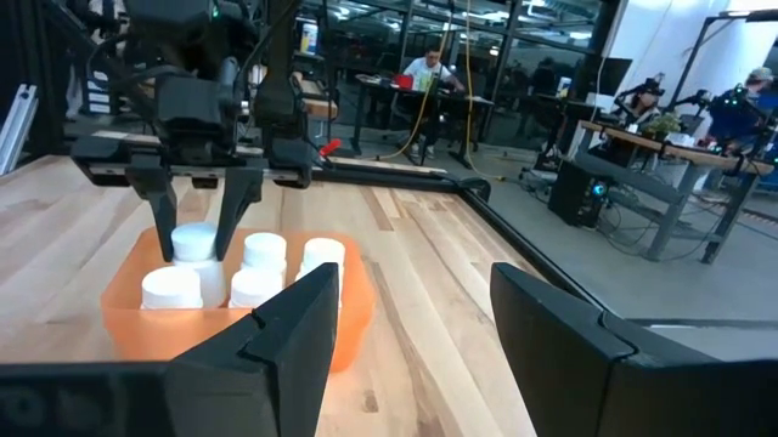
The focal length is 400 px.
[request] How far is the bottle @ [192, 237] beyond where the jaws currently end, along the gripper axis, in m?
[reply] 0.194 m
[request] Horizontal alignment with the bottle @ [192, 237] requires moving which way, left or right?
[reply] left
